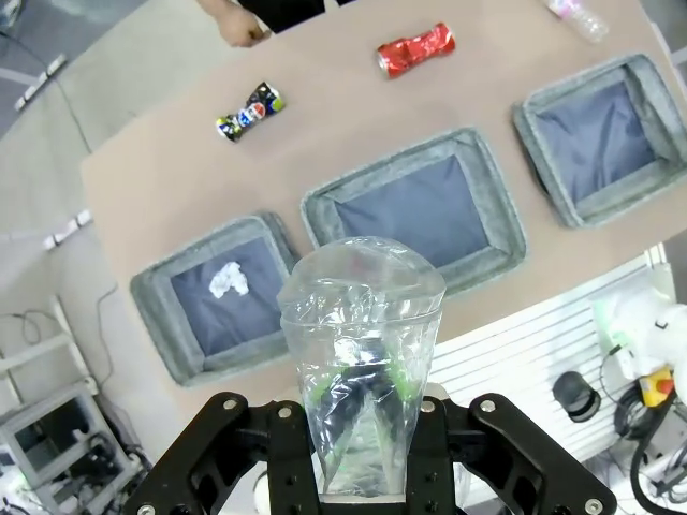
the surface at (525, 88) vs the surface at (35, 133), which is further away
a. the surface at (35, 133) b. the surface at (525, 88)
a. the surface at (35, 133)
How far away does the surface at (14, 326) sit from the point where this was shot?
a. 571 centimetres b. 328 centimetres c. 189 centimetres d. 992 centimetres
c. 189 centimetres
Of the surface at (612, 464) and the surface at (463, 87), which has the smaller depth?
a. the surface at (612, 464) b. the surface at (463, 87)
b. the surface at (463, 87)
